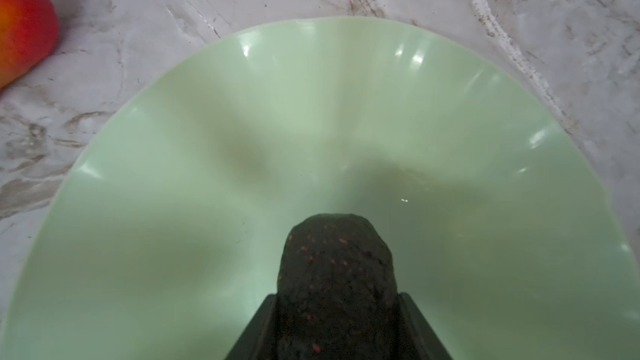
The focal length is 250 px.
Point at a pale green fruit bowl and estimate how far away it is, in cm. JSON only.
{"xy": [324, 114], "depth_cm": 12.7}
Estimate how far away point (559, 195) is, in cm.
10.9
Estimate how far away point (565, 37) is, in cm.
18.2
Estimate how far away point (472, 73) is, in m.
0.107
